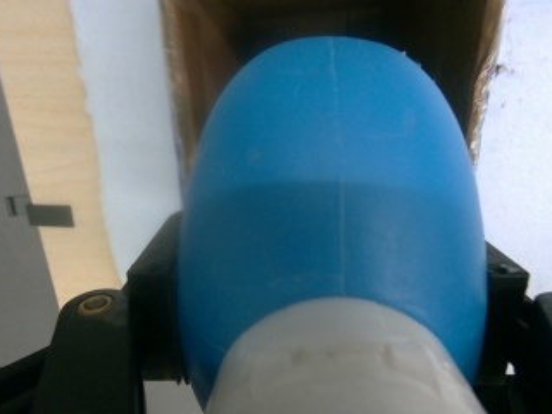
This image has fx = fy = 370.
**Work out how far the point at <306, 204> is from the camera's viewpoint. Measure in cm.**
6.6 cm

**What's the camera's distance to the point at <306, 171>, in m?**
0.068 m

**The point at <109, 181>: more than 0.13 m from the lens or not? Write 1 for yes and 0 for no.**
1

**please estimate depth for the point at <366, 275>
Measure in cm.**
6.3 cm

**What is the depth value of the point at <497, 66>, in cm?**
25.7 cm

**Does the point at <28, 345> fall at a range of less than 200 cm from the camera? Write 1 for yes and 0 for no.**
1

